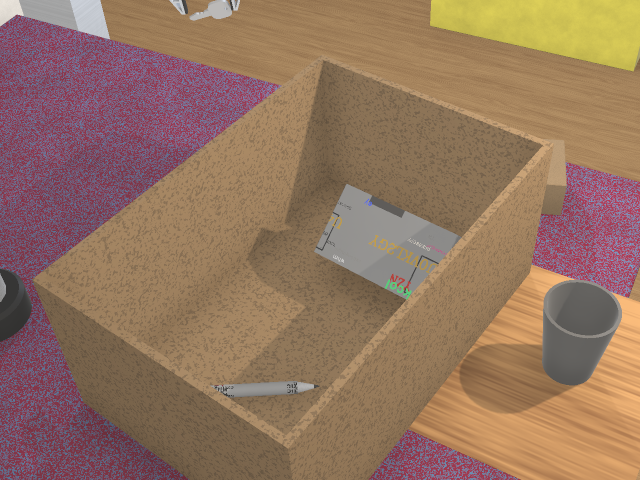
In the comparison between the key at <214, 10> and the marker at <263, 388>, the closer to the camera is the marker.
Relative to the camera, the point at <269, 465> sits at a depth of 60.1 cm.
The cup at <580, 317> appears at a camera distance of 79.1 cm.
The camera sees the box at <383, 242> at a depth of 82.4 cm.
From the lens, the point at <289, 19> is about 291.7 cm away.
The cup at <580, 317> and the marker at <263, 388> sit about 29.8 cm from each other.
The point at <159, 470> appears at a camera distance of 74.7 cm.
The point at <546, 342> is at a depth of 76.7 cm.
